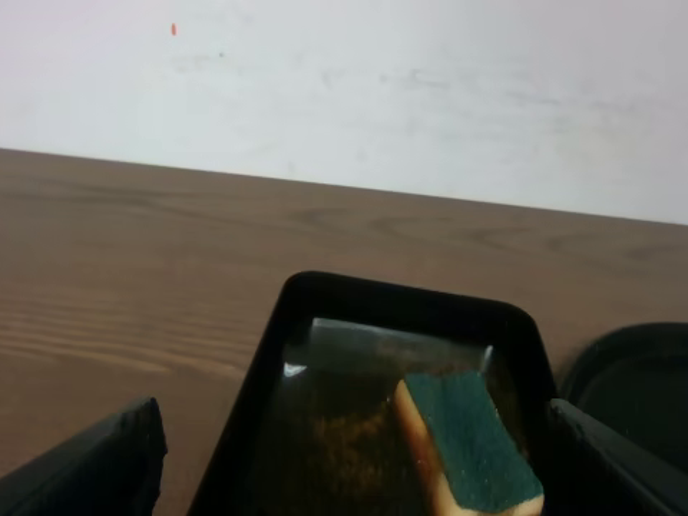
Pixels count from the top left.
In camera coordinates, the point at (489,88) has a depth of 53.1 cm.
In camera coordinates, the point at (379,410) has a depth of 30.2 cm.
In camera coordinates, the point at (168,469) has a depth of 25.5 cm.
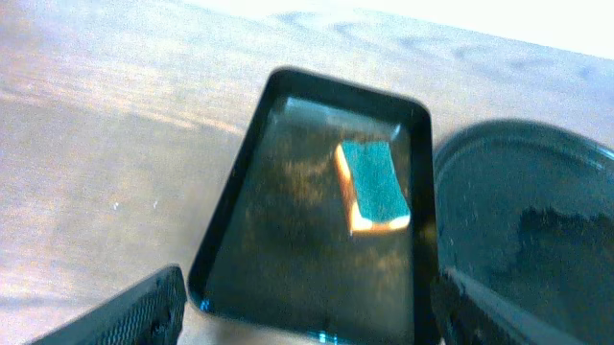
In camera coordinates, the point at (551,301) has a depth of 29.1 cm.
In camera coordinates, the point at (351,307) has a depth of 25.8 cm.
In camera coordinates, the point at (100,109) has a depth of 32.9 cm.
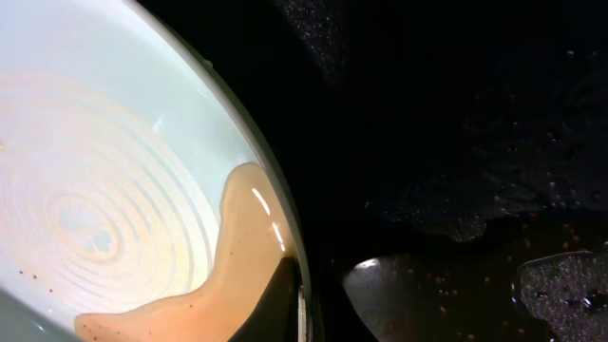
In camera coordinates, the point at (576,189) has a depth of 6.7 cm.
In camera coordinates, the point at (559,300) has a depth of 8.0 cm.
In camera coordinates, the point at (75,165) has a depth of 10.3 cm.
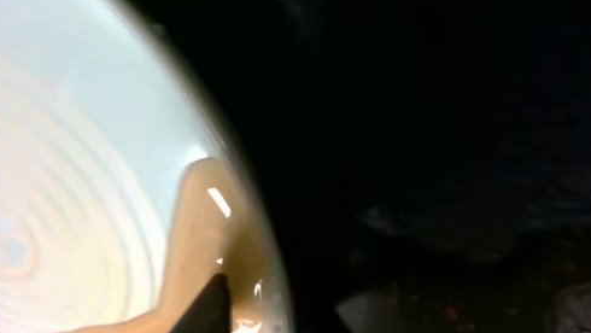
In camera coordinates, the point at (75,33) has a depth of 7.6 cm.
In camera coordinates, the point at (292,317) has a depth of 9.7 cm.
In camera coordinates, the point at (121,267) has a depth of 10.2 cm.
